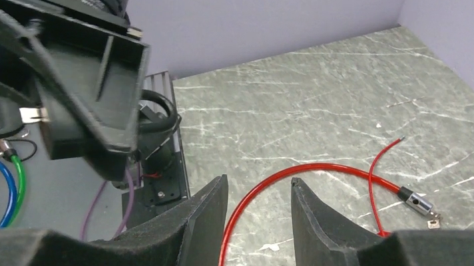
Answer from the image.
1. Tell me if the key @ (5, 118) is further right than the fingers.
no
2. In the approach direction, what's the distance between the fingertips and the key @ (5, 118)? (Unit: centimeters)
2.7
